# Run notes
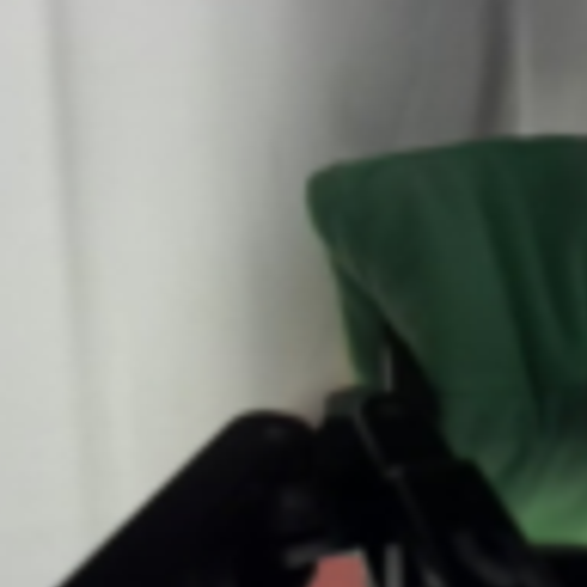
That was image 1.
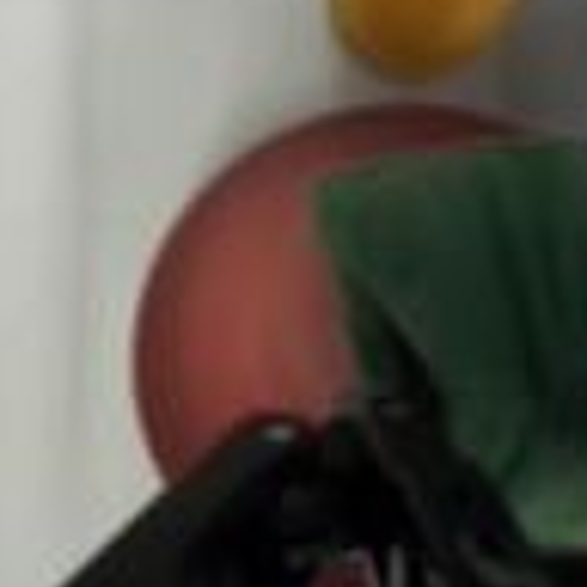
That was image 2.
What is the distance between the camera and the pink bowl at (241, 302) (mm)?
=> About 283 mm.
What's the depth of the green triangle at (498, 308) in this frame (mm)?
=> That's 138 mm.
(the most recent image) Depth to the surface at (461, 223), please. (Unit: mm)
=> 143 mm or so.
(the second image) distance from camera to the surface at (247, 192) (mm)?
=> Roughly 249 mm from the viewpoint.
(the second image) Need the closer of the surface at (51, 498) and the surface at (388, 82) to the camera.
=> The surface at (388, 82), it seems.
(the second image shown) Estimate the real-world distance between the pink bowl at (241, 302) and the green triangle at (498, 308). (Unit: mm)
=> Looks like 156 mm.
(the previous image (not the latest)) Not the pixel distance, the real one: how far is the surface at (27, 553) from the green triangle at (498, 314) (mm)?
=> 319 mm
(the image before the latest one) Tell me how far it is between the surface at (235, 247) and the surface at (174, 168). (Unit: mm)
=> Roughly 44 mm.
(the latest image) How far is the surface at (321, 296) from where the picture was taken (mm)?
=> About 293 mm.
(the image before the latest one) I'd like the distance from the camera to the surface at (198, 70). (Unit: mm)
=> The surface at (198, 70) sits about 319 mm away.
